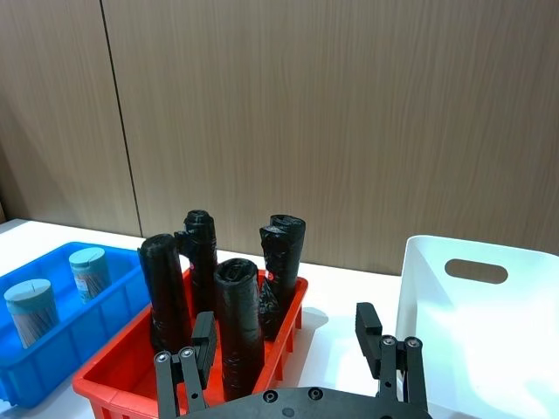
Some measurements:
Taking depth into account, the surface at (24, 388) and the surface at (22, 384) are 0.8 centimetres apart.
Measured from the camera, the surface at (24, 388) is 35.6 centimetres away.
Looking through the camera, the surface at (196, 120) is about 62.5 centimetres away.
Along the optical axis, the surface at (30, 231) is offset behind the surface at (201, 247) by 34.2 centimetres.
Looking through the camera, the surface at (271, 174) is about 61.8 centimetres away.
